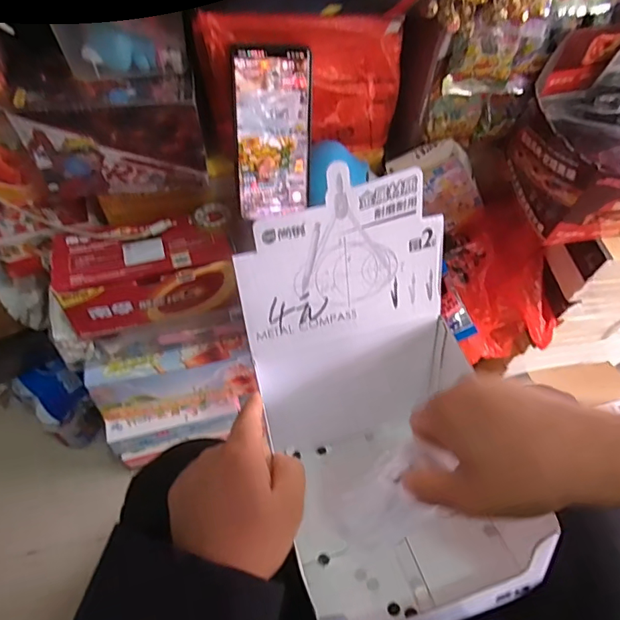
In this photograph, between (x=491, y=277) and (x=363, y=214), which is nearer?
(x=363, y=214)

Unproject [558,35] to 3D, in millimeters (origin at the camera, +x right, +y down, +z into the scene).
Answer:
(240, -266, 464)

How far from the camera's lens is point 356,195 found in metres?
0.354

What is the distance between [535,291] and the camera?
59.3 centimetres

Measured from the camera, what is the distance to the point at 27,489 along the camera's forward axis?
1583 millimetres

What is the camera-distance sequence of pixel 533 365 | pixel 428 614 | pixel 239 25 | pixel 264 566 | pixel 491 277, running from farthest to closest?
pixel 533 365, pixel 491 277, pixel 239 25, pixel 428 614, pixel 264 566

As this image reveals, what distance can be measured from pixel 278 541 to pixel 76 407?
556 mm

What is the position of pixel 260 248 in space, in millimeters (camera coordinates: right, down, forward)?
(-36, -45, 351)

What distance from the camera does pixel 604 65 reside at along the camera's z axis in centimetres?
48.0

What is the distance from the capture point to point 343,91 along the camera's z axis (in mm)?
485

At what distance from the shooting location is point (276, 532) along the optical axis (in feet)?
0.967

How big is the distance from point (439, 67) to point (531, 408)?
1.249ft

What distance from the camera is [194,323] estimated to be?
24.13 inches

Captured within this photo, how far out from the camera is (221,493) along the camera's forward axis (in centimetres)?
29.0

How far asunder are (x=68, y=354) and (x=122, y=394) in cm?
8.6

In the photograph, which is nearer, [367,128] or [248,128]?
[248,128]

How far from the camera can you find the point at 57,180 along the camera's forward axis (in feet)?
1.624

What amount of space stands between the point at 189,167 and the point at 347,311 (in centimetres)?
23.9

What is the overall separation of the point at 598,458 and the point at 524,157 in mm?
396

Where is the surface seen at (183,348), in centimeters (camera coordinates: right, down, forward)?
(-16.6, 5.0, 62.7)

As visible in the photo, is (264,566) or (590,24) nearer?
(264,566)

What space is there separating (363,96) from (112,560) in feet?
1.500

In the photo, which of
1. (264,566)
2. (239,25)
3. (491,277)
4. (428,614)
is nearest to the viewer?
(264,566)
